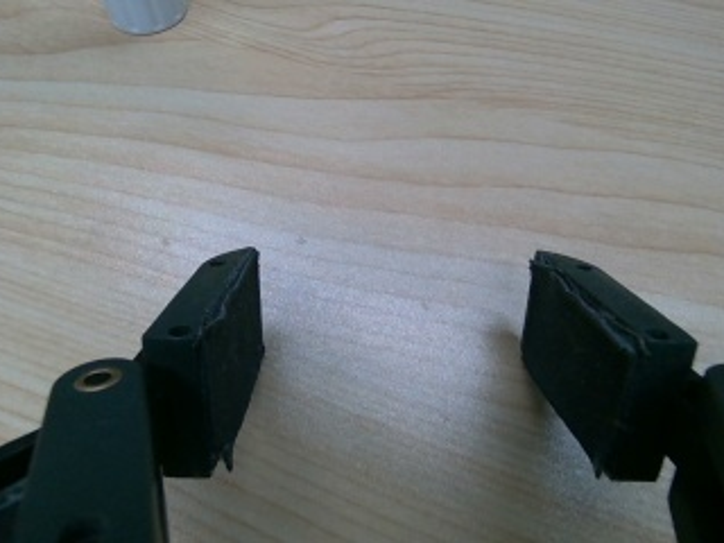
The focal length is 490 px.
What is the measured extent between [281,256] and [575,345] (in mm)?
69

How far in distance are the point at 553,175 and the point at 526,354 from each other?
0.177 feet

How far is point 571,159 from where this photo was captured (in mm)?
136

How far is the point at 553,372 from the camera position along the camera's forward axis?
3.30 inches

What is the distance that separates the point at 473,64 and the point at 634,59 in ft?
0.170

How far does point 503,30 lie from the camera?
0.163 metres

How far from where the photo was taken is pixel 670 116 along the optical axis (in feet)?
0.474

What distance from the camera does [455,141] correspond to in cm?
13.8

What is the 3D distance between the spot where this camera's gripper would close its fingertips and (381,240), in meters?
0.017

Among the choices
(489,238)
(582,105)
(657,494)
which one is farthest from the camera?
(582,105)

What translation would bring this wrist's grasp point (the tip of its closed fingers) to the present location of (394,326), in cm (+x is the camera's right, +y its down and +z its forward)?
(0.0, 0.6, -0.2)

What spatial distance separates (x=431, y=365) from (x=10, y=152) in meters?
0.126

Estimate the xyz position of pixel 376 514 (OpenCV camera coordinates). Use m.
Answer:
(0.003, 0.045, 0.091)

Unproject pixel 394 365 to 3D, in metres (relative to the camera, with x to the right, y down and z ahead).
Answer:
(0.007, 0.020, 0.106)

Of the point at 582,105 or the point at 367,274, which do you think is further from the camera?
the point at 582,105

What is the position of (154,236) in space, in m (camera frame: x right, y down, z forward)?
(-0.051, -0.009, 0.120)

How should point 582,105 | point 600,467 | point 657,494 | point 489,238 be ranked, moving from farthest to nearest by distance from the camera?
point 582,105
point 489,238
point 657,494
point 600,467

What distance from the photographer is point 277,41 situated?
157mm

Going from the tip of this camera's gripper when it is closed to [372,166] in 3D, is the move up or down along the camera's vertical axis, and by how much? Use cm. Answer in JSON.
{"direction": "up", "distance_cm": 3.5}

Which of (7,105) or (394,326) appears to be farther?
(7,105)

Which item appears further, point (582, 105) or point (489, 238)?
point (582, 105)

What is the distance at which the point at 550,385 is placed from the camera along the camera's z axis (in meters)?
0.085

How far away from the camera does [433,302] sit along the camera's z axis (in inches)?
4.46

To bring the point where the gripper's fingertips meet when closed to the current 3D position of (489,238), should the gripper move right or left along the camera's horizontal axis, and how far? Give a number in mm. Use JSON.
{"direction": "right", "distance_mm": 24}

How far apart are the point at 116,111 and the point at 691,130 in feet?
0.545

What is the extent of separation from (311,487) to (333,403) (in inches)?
0.65

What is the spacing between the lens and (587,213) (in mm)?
127
